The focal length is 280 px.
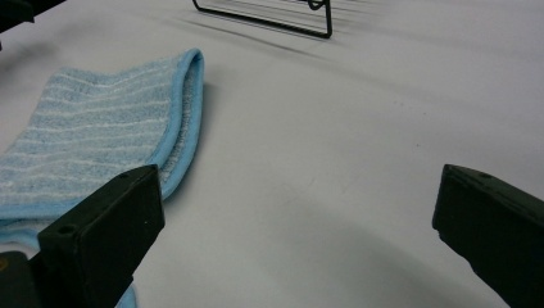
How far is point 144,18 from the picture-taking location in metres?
0.378

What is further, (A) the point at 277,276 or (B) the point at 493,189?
(A) the point at 277,276

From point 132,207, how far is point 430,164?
0.492 feet

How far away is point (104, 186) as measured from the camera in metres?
0.076

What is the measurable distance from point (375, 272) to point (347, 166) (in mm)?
61

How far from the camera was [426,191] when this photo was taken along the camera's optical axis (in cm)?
14.6

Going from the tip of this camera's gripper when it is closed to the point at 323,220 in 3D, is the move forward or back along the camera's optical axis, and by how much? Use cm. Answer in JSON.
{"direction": "forward", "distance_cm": 3.6}

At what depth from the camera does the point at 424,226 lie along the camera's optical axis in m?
0.135

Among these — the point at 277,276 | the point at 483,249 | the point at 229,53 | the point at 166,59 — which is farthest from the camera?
the point at 229,53

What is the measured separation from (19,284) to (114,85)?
0.229 metres

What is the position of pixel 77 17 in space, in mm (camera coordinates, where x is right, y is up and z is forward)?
(-308, 219, 440)

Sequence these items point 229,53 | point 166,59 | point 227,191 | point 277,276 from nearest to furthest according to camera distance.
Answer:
point 277,276 < point 227,191 < point 166,59 < point 229,53

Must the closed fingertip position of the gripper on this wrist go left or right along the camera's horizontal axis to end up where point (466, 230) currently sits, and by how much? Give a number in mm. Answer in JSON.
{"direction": "right", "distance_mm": 41}

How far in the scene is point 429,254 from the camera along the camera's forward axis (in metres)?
0.127

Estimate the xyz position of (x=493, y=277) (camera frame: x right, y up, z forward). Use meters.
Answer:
(0.052, -0.029, 0.064)

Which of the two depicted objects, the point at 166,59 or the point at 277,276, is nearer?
the point at 277,276

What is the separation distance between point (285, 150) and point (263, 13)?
19.9 cm

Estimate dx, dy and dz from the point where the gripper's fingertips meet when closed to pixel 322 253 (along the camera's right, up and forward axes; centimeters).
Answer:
(1.7, -4.1, 2.5)

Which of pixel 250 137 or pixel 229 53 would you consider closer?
pixel 250 137

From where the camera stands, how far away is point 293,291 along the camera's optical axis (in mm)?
130

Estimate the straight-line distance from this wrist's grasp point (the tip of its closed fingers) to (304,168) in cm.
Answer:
6.0

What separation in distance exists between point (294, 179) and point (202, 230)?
62 millimetres

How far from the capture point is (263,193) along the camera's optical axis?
0.548 ft

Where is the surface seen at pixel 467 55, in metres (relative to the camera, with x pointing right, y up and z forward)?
(0.142, 0.071, 0.199)

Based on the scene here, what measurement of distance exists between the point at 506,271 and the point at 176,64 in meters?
0.221

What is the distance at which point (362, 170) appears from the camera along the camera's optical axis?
0.162 metres

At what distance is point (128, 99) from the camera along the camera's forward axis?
22.0 cm
